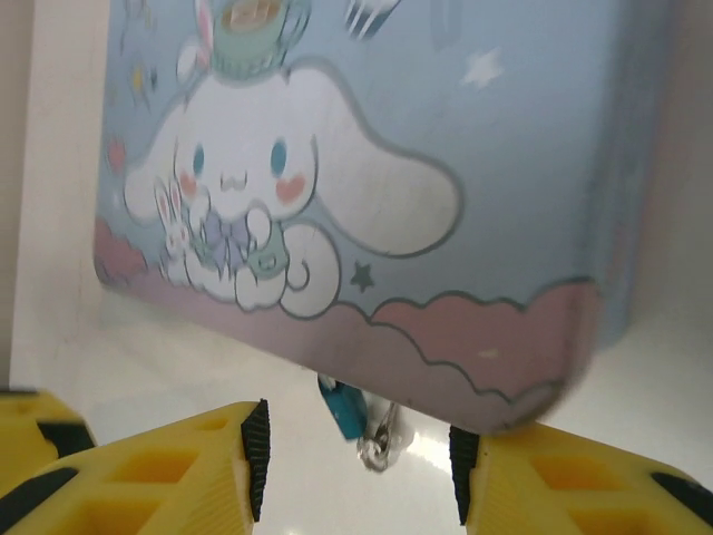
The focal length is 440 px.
how far away is the point at (439, 171) from the camera in this shot
Tell me briefly.
The depth is 7.5 cm.

If you measured straight from the point at (222, 468) to the point at (674, 246) with a ruler, what would you get? Tell me briefly.
Around 12.0 cm.

Compute the depth of the point at (500, 431) in camera coordinates. Tell me briefly.
Around 6.9 cm.

Can you estimate how far the point at (39, 399) is from the point at (500, 431)? Tell me briefly.
That's roughly 18.4 cm.

